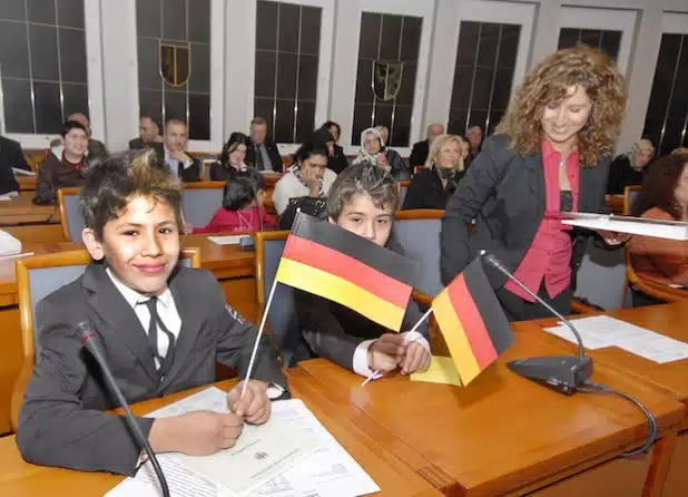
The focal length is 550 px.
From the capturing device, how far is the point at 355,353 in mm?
1360

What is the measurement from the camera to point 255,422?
1.08 metres

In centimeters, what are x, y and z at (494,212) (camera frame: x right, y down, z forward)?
(52, -12, 188)

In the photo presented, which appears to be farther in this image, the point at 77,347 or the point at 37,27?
the point at 37,27

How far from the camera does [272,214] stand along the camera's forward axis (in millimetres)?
4570

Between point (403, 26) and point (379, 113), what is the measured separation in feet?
3.90

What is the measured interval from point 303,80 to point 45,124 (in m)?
3.10

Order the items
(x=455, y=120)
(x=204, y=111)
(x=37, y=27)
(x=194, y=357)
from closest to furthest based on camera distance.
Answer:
(x=194, y=357) → (x=37, y=27) → (x=204, y=111) → (x=455, y=120)

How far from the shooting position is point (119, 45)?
602cm

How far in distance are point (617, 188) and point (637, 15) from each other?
2.66 metres

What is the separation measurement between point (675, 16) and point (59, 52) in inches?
316

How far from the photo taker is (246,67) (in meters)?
6.72

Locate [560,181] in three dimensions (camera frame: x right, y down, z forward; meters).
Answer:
(0.73, -0.23, 1.84)

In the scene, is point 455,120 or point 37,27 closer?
point 37,27

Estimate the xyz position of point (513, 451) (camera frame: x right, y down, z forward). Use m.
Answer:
(0.33, 0.39, 1.06)

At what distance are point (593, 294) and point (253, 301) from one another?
181 centimetres

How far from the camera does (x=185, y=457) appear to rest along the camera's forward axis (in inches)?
37.8

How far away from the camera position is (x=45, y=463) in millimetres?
937

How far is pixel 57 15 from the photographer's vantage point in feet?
18.8

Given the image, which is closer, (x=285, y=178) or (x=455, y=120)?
(x=285, y=178)

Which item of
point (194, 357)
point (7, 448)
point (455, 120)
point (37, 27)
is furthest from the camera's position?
point (455, 120)

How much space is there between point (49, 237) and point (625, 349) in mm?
3102

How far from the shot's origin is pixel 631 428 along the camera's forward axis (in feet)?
3.89
